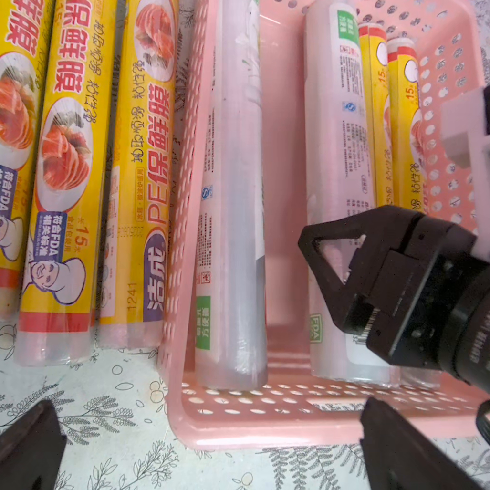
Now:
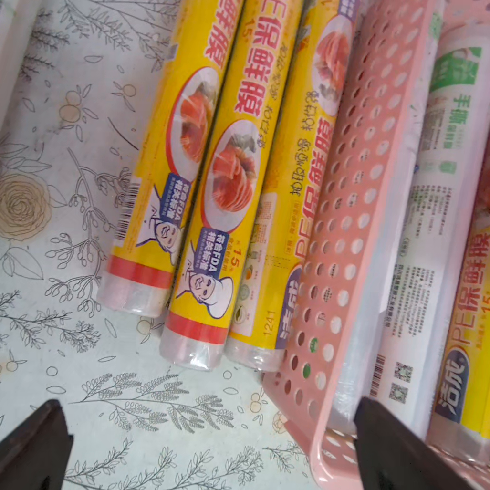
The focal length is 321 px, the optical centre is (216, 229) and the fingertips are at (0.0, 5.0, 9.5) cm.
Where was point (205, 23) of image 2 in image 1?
[2, 10]
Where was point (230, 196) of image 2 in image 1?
[61, 174]
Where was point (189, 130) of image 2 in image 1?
[0, 116]
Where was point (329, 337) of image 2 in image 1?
[188, 292]
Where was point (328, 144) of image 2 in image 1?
[166, 109]
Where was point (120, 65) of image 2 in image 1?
out of view
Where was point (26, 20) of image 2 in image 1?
out of view
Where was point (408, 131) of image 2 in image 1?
[244, 84]
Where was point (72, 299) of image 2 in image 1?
out of view
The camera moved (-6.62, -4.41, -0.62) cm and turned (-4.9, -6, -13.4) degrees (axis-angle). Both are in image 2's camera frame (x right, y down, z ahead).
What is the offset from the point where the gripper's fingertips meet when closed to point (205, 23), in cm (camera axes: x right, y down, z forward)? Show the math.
In image 1: (2, 10)
Lens distortion: small
With the camera's turn undone = (2, 10) rotated by (4.9, 6, 13.4) degrees = (93, -61)
Parallax in x = 93 - 205 = -112 px
Pixels from centre = 93 - 216 = -123 px
Depth = (focal length · move right - pixels from centre · move ahead) / parallax = (321 · (-6.62) - (-123) · (-0.62)) / (-112) = (-2125.02 - 76.26) / (-112) = -2201.28 / (-112) = 19.7 cm
Right of the camera ≈ -0.7 cm
Down from the camera ≈ -11.9 cm
Offset = (right, down, depth) - fingertips = (-0.7, -11.9, 19.7) - (0.0, 5.0, 9.5) = (-0.7, -16.9, 10.2) cm
Would closing now pinch that exact spot? no
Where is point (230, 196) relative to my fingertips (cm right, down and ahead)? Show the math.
In image 1: (61, 174)
Lens distortion: small
With the camera's turn undone = (61, 174) rotated by (4.9, 6, 13.4) degrees = (117, 118)
Parallax in x = 117 - 230 = -113 px
Pixels from centre = 117 - 216 = -99 px
Depth = (focal length · move right - pixels from centre · move ahead) / parallax = (321 · (-6.62) - (-99) · (-0.62)) / (-113) = (-2125.02 - 61.38) / (-113) = -2186.4 / (-113) = 19.3 cm
Right of the camera = (x - centre x) · depth / focal length = (230 - 216) · 19.3 / 321 = 0.8 cm
Down from the camera = (y - centre y) · depth / focal length = (196 - 229) · 19.3 / 321 = -2.0 cm
Offset = (right, down, depth) - fingertips = (0.8, -2.0, 19.3) - (0.0, 5.0, 9.5) = (0.8, -7.0, 9.8) cm
Would closing now pinch that exact spot? no
